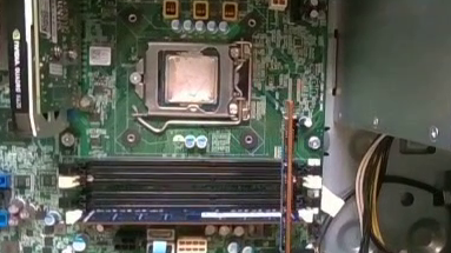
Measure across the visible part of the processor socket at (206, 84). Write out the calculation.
Physical size ≈ 7.3 cm
Edges: (134, 86), (251, 84)
Size in the image = √((251 - 134)² + (86 - 84)²) = 117 px
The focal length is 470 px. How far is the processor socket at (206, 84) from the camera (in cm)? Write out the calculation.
Depth = focal length · physical size / size in the image = 470 · 7.3 / 117 = 29.3 cm
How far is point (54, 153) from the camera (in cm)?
29.1
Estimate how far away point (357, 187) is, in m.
0.313
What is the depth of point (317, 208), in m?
0.294
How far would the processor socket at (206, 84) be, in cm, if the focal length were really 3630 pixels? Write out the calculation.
Depth = focal length · physical size / size in the image = 3630 · 7.3 / 117 = 226.5 cm
